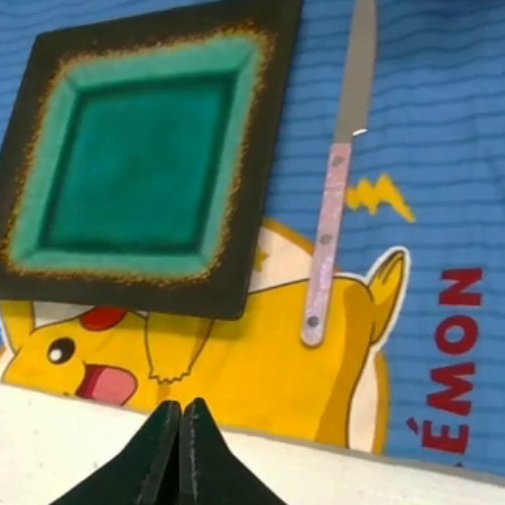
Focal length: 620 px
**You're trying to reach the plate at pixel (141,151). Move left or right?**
Left.

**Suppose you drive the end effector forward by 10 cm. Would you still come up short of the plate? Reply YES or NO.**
YES.

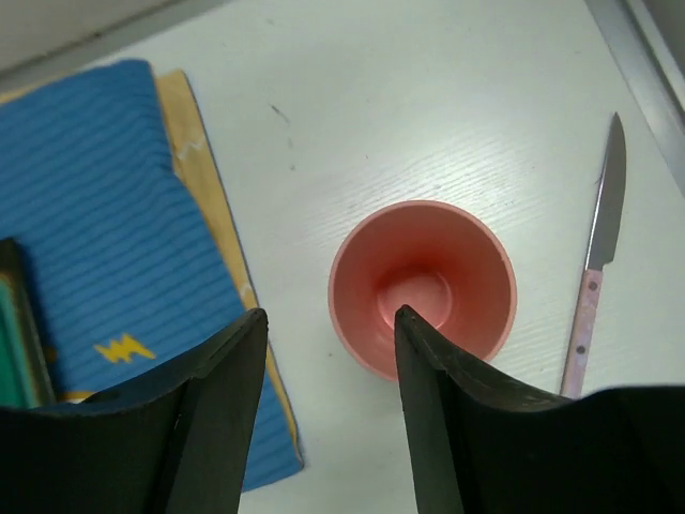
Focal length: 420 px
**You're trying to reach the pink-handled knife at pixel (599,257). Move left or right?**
Right.

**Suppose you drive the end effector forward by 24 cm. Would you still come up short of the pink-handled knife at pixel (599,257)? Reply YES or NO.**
NO.

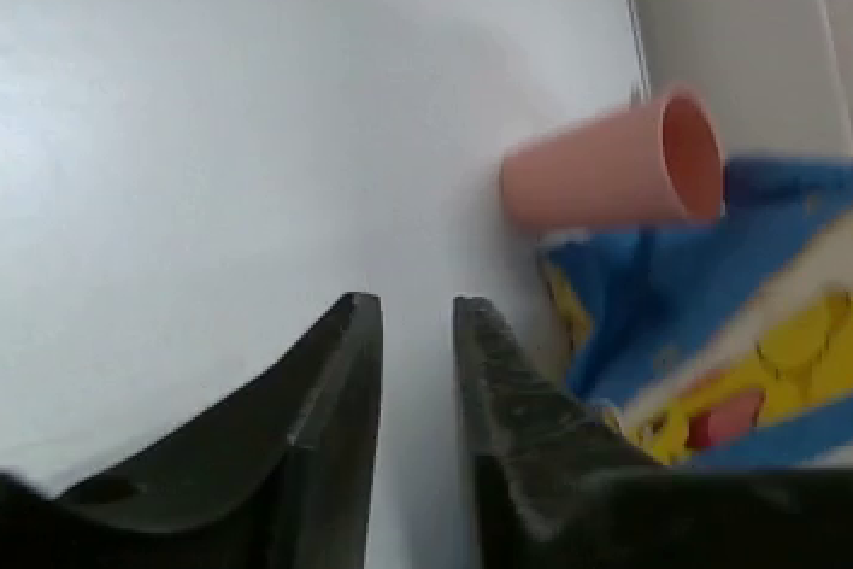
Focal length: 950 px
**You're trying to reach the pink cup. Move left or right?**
Right.

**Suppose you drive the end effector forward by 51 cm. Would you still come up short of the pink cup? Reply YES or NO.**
NO.

